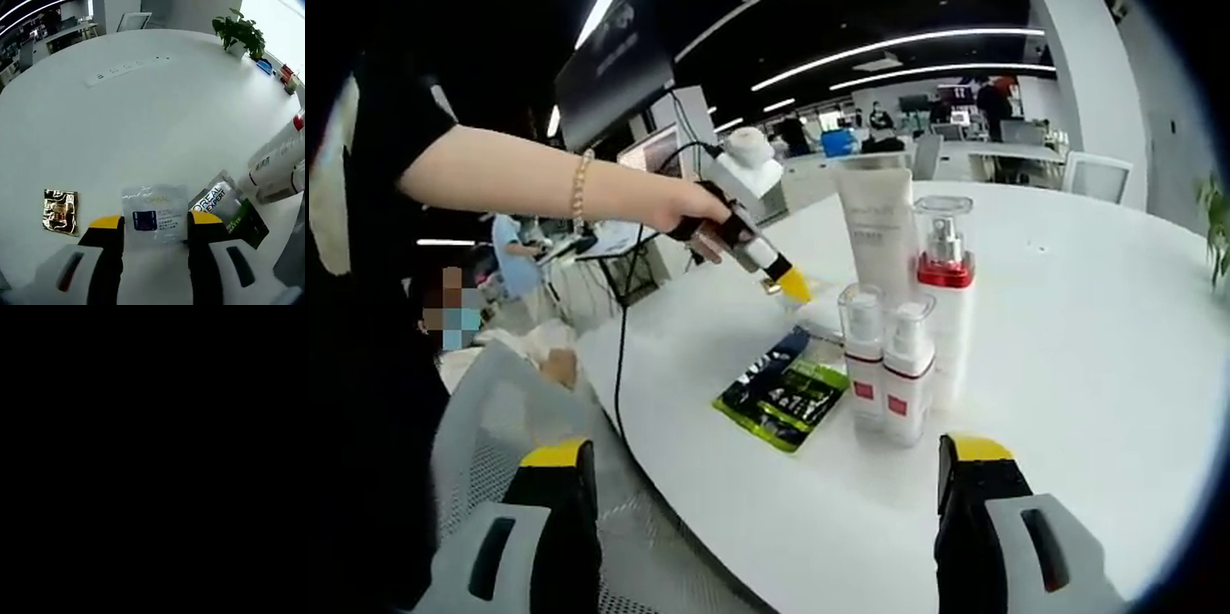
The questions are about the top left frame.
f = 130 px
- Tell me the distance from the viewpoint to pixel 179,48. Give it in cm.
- 43.8 cm
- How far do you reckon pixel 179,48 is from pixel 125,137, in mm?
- 505 mm
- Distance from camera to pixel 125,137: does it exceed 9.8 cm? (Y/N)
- Y
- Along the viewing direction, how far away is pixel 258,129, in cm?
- 24.9 cm
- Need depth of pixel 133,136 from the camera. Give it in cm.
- 20.9 cm
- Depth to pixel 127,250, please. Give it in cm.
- 13.2 cm
